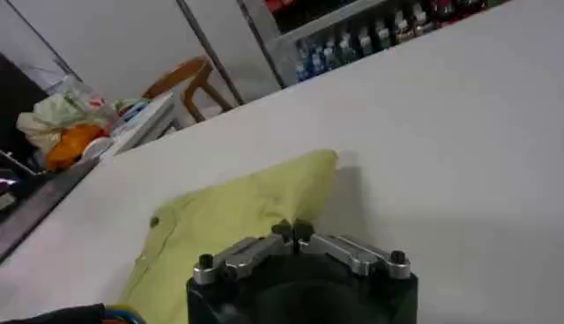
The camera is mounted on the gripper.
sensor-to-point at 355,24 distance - 131 cm
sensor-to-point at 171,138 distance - 68 cm
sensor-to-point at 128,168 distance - 68 cm
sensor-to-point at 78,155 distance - 101 cm
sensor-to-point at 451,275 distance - 19 cm
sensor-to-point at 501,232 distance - 19 cm
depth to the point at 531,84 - 28 cm
